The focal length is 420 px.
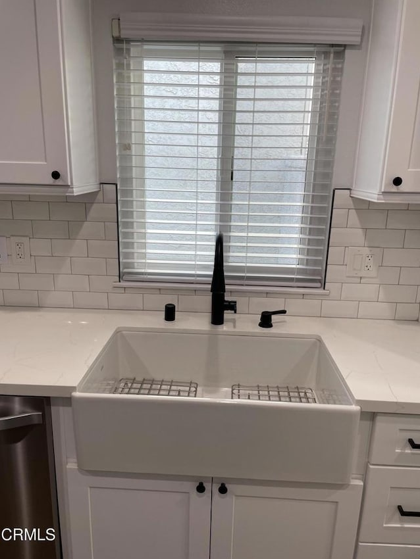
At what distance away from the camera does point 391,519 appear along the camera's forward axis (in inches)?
49.2

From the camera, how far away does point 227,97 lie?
1602 mm

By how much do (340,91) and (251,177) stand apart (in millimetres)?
449

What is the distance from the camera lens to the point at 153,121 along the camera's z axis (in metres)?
1.63

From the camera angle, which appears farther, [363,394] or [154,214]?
[154,214]

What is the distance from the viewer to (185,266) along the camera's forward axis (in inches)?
70.3

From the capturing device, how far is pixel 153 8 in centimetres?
151

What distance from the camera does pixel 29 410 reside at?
4.01ft

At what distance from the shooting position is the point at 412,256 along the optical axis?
1691 millimetres

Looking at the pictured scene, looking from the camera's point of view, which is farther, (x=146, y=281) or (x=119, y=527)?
(x=146, y=281)

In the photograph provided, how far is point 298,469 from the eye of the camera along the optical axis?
46.6 inches

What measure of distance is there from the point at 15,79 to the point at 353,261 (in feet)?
4.52

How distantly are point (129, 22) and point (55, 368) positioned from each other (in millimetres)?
1230

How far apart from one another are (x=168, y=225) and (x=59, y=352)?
26.5 inches

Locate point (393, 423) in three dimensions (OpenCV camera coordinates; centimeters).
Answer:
(52, 41, 118)

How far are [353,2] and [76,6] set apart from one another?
3.14 ft

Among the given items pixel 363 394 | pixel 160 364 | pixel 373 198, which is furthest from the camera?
pixel 160 364

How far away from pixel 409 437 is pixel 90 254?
52.3 inches

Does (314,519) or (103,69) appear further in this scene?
(103,69)

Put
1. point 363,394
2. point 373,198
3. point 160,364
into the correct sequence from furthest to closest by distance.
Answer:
point 160,364 > point 373,198 > point 363,394

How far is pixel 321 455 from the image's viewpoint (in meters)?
1.17

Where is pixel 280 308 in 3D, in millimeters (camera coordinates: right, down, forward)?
(297, 124, 1766)

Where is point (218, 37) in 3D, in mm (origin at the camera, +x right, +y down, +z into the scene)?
(30, -876, 1506)
